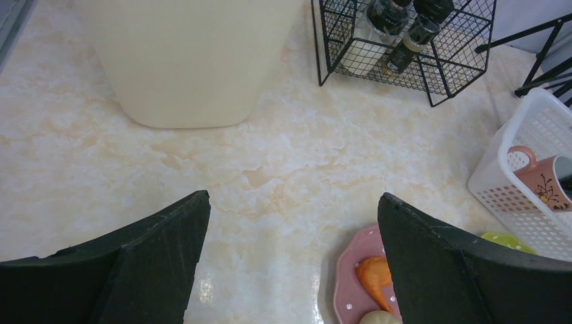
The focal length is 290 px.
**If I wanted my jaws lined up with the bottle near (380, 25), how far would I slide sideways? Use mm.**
127 mm right

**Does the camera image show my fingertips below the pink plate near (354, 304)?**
No

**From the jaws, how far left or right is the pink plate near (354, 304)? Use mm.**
81 mm right

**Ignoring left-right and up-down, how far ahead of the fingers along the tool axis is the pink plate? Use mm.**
Roughly 19 mm

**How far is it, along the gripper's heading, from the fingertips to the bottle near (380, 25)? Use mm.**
Roughly 336 mm

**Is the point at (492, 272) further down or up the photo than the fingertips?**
Down

